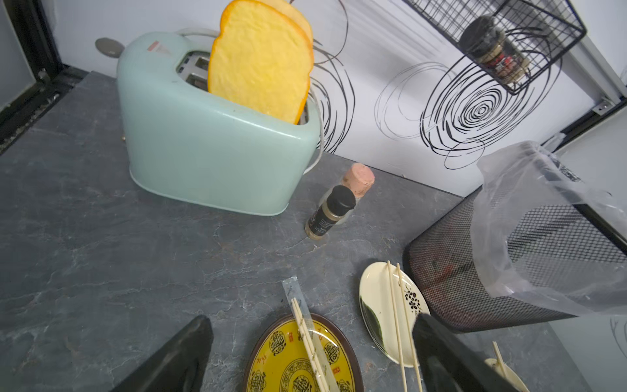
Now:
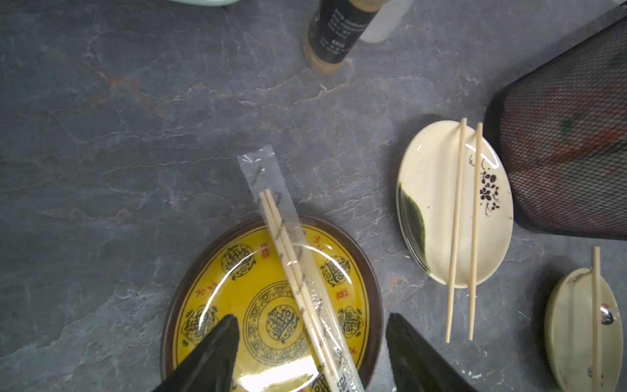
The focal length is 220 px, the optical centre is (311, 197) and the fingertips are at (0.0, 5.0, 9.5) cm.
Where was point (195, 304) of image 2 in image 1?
[256, 368]
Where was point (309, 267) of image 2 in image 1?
[317, 345]
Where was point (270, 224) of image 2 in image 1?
[296, 317]
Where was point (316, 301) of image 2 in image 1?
[323, 367]
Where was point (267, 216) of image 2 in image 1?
[294, 312]
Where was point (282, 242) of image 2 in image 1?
[303, 327]
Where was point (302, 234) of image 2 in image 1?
[312, 324]
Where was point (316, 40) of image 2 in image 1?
[313, 227]
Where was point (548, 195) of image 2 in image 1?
[442, 302]
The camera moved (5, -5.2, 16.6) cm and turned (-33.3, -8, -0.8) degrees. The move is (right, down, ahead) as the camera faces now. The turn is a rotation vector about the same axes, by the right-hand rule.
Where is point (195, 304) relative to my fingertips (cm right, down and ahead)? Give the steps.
Same point in image 1: (256, 368)
Lens distortion: small
Without the rotation = (256, 368) rotated by (33.3, 8, 0.8) degrees = (295, 212)
Disparity in x = 295 - 195 = 100 px
Pixels from centre = 295 - 311 = -16 px
Depth = (focal length * move right - pixels from centre * move ahead) / disparity = (220 * 5 - (-16) * 16.6) / 100 = (1100 - (-265.6)) / 100 = 1365.6 / 100 = 13.7 cm
Right of the camera: about -7.2 cm
Down from the camera: about 6.2 cm
Offset = (right, down, depth) - fingertips = (-7.2, 6.2, 13.7) - (0.0, 5.0, 9.5) = (-7.2, 1.2, 4.2) cm
Is that point where the fingertips would close? no
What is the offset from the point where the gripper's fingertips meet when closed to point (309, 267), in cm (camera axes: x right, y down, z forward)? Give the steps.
Same point in image 1: (317, 345)
Lens distortion: small, but non-square pixels can throw off triangulation
Depth: about 15.4 cm
Right of the camera: about -0.2 cm
Down from the camera: about 4.6 cm
Offset = (right, down, depth) - fingertips = (-0.2, 4.6, 15.4) - (0.0, 5.0, 9.5) = (-0.2, -0.4, 5.9) cm
Is that point where the fingertips would close? no
